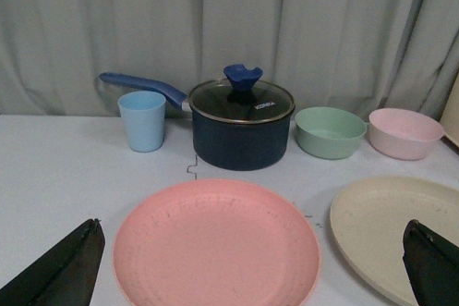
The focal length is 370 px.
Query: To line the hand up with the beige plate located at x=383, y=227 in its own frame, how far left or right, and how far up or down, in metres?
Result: Right 0.207 m and down 0.251 m.
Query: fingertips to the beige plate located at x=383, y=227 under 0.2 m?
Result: No.
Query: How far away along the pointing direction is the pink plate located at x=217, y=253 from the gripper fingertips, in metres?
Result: 0.231 m.
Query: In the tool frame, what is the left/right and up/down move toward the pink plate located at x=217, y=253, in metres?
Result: Left 0.002 m and down 0.255 m.
